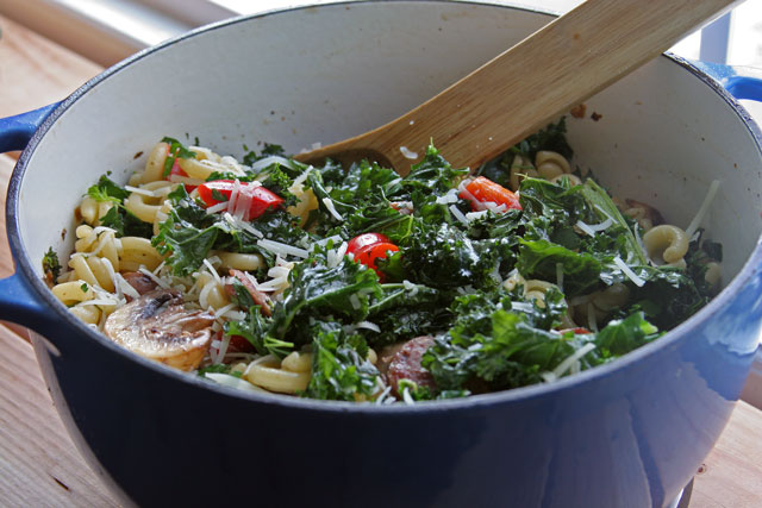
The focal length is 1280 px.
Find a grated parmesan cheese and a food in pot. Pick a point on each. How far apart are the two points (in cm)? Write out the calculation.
Grated parmesan cheese: pixel (703, 208), depth: about 48.7 cm
Food in pot: pixel (378, 273), depth: about 45.8 cm
Gap across the image: about 12.6 cm
Depth gap = 48.7 - 45.8 = 2.9 cm
Straight-line distance = sqrt(gap across the image^2 + depth gap^2) = sqrt(12.6^2 + 2.9^2) = 12.9 cm
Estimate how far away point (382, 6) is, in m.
0.548
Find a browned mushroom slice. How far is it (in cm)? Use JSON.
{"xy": [162, 330], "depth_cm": 44.4}
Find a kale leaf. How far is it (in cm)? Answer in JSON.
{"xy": [341, 367], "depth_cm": 39.2}
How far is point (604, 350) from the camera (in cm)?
38.2
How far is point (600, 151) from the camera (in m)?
0.547
